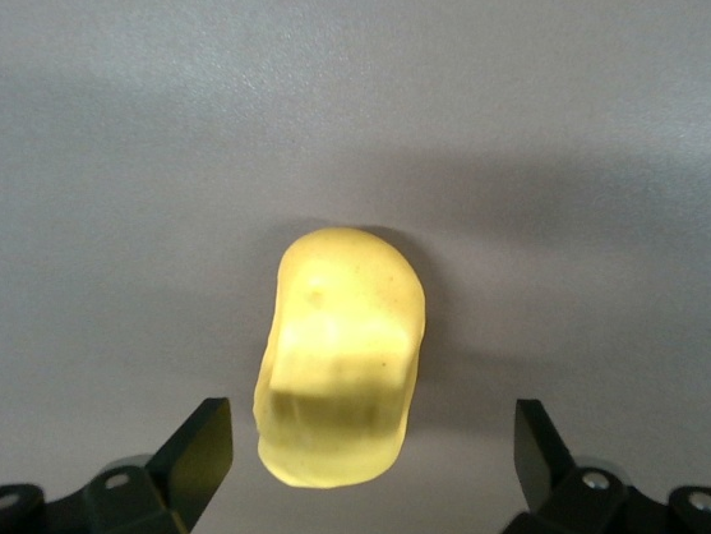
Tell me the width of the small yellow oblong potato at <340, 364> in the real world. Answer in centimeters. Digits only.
5.0
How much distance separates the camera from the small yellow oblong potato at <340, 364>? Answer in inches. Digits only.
6.2
